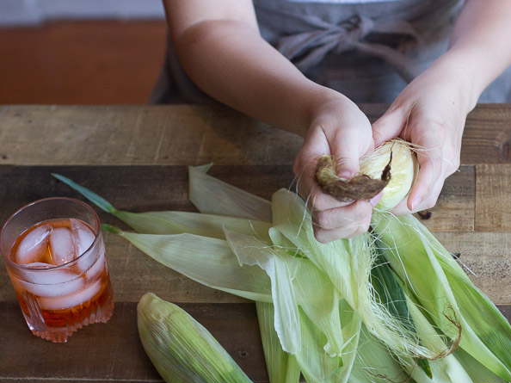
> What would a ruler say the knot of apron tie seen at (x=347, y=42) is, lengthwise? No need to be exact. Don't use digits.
fifteen centimetres
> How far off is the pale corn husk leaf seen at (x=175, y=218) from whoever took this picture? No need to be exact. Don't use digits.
ninety-three centimetres
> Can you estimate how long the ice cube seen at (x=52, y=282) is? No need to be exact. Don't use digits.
five centimetres
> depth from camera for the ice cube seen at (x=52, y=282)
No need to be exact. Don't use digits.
eighty-two centimetres
